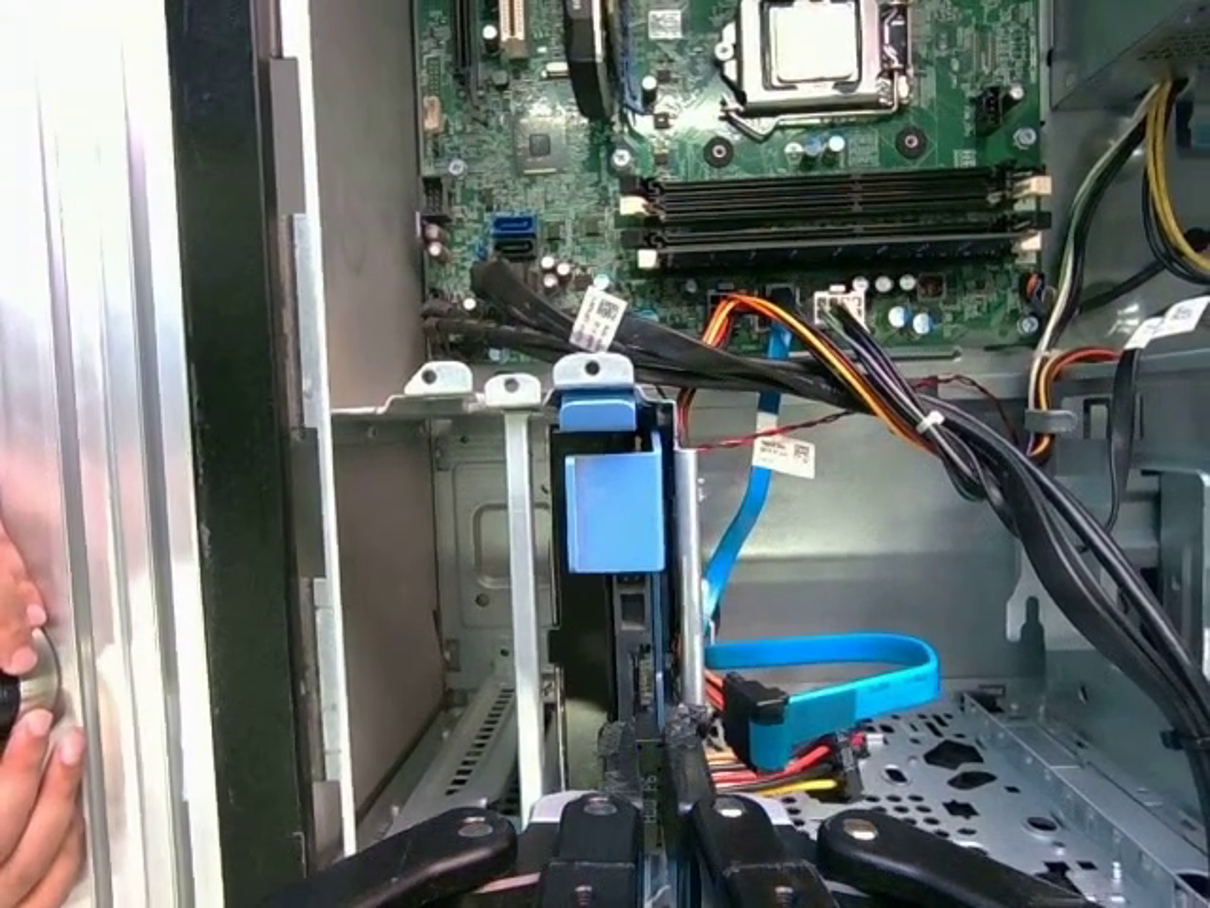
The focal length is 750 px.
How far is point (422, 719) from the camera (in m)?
0.28
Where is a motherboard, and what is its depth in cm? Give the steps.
Pixel: (808, 156)
Edge pixels: (422, 177), (1046, 177)
Size in the image = 1046 - 422 = 624 px
Physical size ≈ 23.6 cm
Depth = focal length · physical size / size in the image = 750 · 23.6 / 624 = 28.4 cm
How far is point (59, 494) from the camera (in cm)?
33.8
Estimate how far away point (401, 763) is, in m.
0.25
